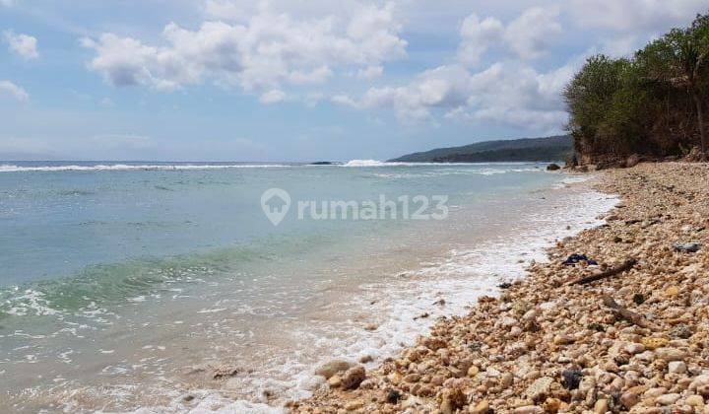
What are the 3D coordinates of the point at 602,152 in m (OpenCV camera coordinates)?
(27.20, -6.00, 51.59)

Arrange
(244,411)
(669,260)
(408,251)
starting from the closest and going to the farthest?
1. (244,411)
2. (669,260)
3. (408,251)

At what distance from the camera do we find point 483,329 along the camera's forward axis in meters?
5.57

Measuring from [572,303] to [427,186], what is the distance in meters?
30.9

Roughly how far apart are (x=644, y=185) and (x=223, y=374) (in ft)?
76.9

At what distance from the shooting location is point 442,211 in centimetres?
1927

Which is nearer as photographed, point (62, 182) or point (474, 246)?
point (474, 246)

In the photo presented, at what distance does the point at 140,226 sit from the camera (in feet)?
51.1

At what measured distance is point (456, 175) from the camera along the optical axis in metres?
56.3

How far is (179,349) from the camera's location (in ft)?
18.6

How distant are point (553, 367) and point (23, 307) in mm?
7595

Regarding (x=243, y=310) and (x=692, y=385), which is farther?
(x=243, y=310)

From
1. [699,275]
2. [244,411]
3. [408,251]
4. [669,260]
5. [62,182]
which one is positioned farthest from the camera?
[62,182]

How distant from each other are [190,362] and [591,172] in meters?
48.8

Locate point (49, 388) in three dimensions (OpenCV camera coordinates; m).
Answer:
(-3.07, 1.83, 4.73)

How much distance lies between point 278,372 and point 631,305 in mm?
4032

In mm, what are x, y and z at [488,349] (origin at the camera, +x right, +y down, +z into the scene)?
(1400, 1482, 4891)

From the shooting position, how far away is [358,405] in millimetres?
4207

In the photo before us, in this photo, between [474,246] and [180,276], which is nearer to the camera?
[180,276]

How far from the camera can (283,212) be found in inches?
770

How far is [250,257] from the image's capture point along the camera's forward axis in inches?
427

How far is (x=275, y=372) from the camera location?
5.04m

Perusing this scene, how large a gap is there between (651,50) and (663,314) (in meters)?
40.7
